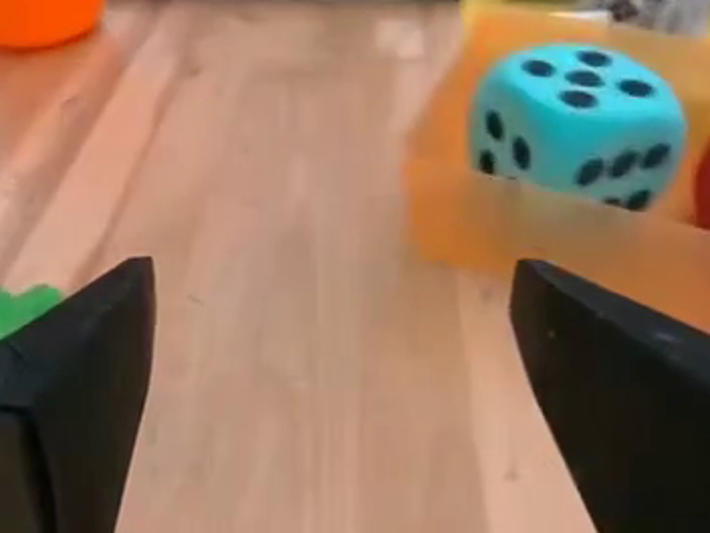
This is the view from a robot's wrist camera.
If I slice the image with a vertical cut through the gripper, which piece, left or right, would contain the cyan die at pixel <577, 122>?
right
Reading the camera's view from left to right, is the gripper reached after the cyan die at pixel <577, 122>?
no
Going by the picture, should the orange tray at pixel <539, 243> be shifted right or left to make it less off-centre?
left
